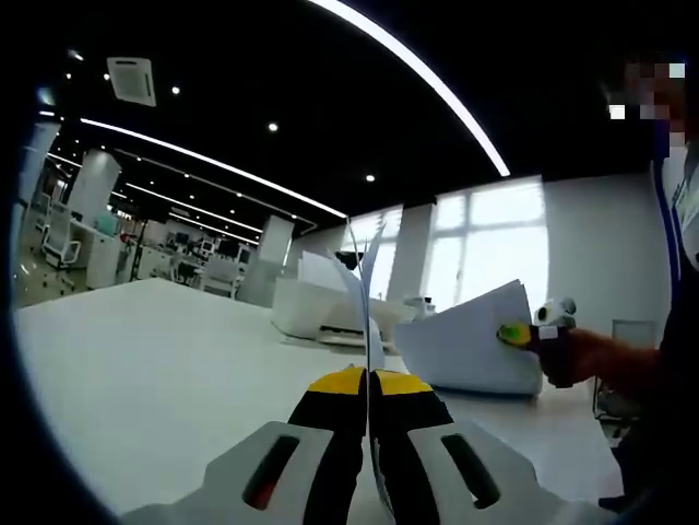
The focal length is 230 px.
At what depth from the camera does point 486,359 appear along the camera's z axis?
0.907ft

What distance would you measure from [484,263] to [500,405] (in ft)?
8.401

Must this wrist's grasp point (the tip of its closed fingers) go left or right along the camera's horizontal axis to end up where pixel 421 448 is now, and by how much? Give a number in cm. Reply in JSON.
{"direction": "right", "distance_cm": 1.7}

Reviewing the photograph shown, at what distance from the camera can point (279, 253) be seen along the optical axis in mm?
5680

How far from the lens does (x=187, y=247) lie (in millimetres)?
5143

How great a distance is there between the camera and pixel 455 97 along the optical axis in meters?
1.434

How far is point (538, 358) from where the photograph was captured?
24.0cm

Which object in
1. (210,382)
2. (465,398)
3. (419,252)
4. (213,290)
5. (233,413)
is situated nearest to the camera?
(233,413)

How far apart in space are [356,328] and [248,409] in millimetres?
550

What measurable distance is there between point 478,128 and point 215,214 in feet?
21.994

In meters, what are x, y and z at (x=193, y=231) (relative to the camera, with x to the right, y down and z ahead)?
(-5.064, -0.915, 5.362)

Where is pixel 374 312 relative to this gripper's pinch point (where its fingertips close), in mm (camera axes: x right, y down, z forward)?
(29, 95, 538)

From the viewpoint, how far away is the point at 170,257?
11.919ft

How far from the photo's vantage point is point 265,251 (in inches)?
216.27

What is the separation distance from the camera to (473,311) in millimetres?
286

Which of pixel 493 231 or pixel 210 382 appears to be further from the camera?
pixel 493 231

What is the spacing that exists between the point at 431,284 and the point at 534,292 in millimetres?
1417

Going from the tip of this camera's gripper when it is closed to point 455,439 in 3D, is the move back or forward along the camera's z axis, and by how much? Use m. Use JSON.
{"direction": "back", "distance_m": 0.078}

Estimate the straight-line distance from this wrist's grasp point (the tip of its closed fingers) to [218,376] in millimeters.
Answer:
205

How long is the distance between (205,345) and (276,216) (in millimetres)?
6030

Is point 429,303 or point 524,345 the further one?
point 429,303

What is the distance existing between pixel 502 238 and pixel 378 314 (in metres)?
2.369

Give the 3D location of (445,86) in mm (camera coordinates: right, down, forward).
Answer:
(639, -1401, 1359)

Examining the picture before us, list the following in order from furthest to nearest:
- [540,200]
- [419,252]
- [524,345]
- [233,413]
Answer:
1. [419,252]
2. [540,200]
3. [524,345]
4. [233,413]

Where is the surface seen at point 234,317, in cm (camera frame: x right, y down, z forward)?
(-37.6, 15.9, 56.9)

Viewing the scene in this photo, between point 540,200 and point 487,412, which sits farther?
point 540,200

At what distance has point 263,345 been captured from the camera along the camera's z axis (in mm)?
408
